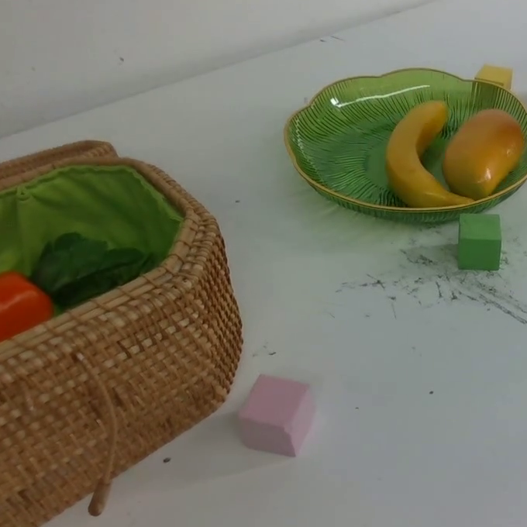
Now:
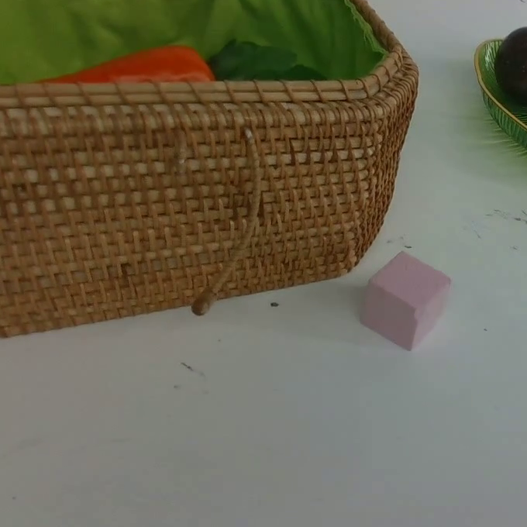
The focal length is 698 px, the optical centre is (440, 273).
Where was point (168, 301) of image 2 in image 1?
[73, 497]
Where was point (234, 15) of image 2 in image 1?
[41, 217]
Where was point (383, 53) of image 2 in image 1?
[178, 221]
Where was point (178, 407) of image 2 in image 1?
out of view
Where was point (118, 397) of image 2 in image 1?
out of view
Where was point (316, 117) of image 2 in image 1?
[133, 316]
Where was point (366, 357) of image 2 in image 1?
[258, 478]
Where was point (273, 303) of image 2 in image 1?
[165, 459]
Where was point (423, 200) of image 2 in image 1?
[276, 298]
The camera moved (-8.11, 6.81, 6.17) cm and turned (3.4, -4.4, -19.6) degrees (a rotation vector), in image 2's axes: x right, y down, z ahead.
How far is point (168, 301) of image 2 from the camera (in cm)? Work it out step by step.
Same point in image 1: (73, 497)
Lens distortion: small
Without the rotation = (73, 497) rotated by (-3.4, 4.4, 19.6) degrees = (75, 408)
Parallax in y = 408 - 301 = 107 px
Pixels from centre = 408 - 273 = 135 px
Depth = (focal length × move down - pixels from centre × move ahead) / parallax = (698 × 6.81 - 135 × 6.17) / 107 = (4753.38 - 832.95) / 107 = 3920.43 / 107 = 36.6 cm
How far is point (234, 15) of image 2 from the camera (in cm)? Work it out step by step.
Same point in image 1: (41, 217)
Lens distortion: small
Without the rotation = (41, 217) rotated by (-3.4, 4.4, 19.6) degrees = (144, 143)
Parallax in y = 143 - 15 = 128 px
Pixels from centre = 143 - 273 = -130 px
Depth = (focal length × move down - pixels from centre × move ahead) / parallax = (698 × 6.81 - (-130) × 6.17) / 128 = (4753.38 - (-802.1)) / 128 = 5555.48 / 128 = 43.4 cm
